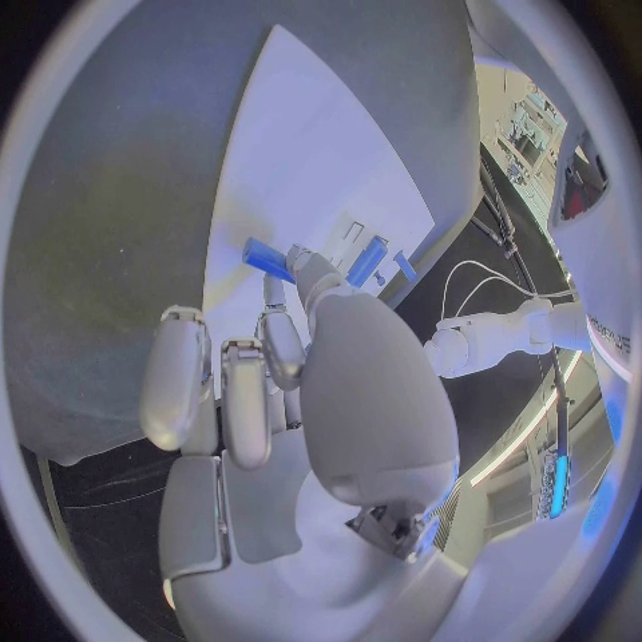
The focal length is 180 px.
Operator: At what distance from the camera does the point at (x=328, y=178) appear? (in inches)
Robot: Around 4.7 in.
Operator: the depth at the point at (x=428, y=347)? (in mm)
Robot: Around 335 mm.
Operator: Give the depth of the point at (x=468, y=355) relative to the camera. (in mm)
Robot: Around 309 mm.
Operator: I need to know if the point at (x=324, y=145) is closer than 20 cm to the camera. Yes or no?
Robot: Yes.
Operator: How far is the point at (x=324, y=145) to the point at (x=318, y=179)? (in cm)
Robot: Around 2.2 cm.
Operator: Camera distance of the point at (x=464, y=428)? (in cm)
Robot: Around 77.9 cm.
